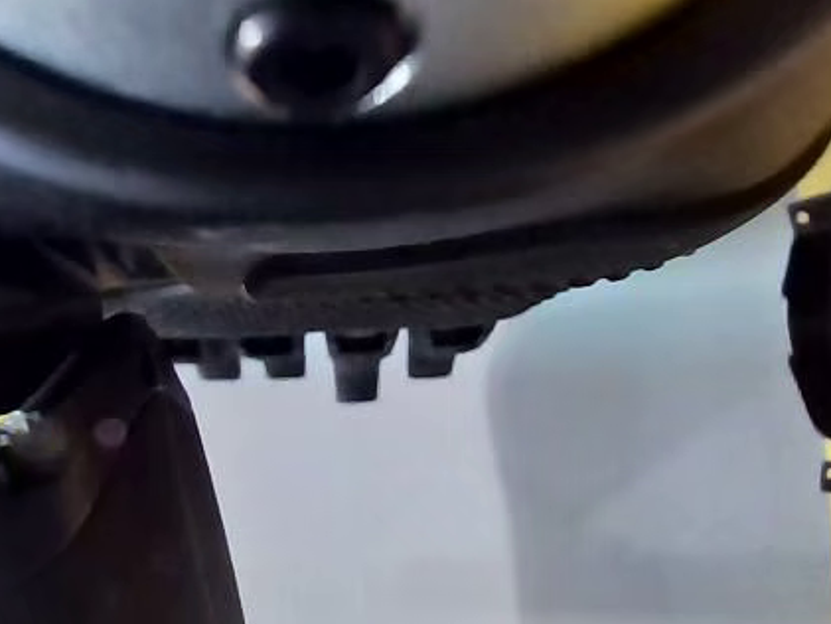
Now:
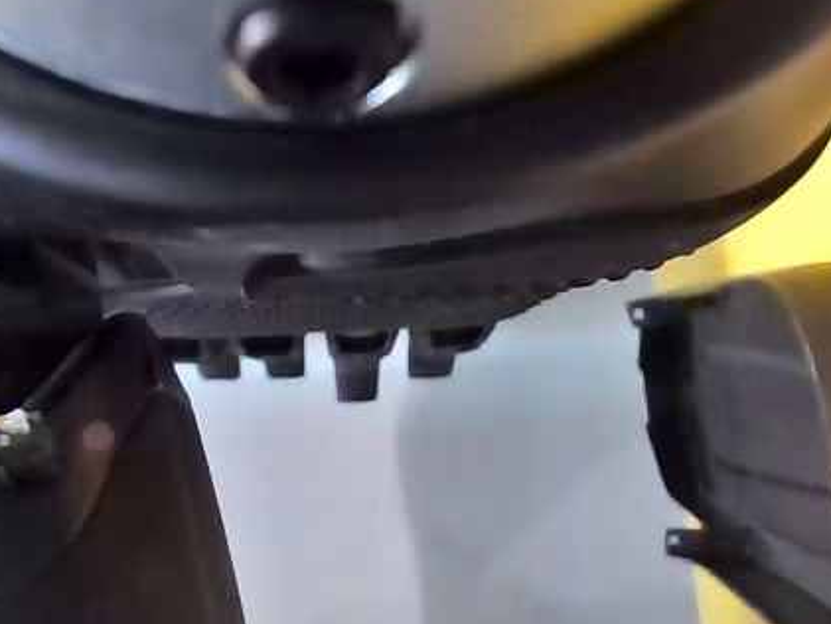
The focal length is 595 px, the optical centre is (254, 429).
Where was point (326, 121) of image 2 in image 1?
on the gripper
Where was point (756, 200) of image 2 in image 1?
on the gripper
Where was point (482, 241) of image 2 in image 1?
on the gripper
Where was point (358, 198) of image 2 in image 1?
on the gripper
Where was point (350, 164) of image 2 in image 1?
on the gripper
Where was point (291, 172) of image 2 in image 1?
on the gripper
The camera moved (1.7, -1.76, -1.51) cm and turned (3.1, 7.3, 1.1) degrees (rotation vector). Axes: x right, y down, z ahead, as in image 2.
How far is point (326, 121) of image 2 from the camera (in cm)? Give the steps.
Same point in image 1: it moves with the camera, so can't triangulate
Depth ≈ 6.0 cm
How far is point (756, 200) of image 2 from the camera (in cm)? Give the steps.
Same point in image 1: it moves with the camera, so can't triangulate
Depth ≈ 6.2 cm
